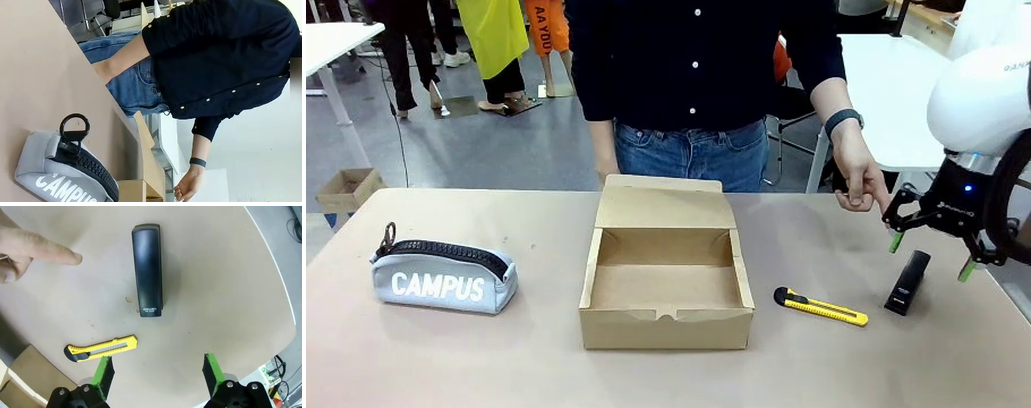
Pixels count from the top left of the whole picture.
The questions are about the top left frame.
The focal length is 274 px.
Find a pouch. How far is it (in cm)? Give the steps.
Position in the image: (65, 184)
Endpoints: (29, 191), (98, 159)
Size in pixels = sqrt((98 - 29)^2 + (191 - 159)^2) = 76 px
True size ≈ 10.8 cm
Distance = focal length * true size / size in pixels = 274 * 10.8 / 76 = 38.9 cm
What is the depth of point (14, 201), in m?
0.337
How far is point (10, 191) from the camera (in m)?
0.331
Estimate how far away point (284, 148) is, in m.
3.337
